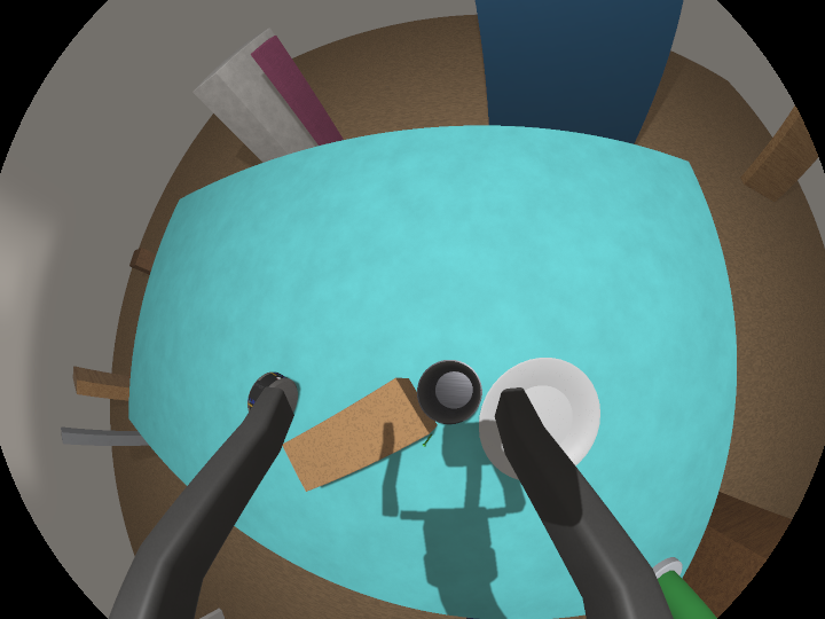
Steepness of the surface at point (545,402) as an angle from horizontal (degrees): 0°
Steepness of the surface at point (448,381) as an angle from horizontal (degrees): 1°
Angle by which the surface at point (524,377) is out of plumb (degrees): 66°
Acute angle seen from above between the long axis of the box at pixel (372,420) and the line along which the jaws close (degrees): 31°
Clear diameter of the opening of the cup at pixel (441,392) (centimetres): 7.0 cm
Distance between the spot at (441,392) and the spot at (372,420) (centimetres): 9.8 cm
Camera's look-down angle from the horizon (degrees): 70°
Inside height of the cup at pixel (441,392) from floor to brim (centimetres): 5.5 cm
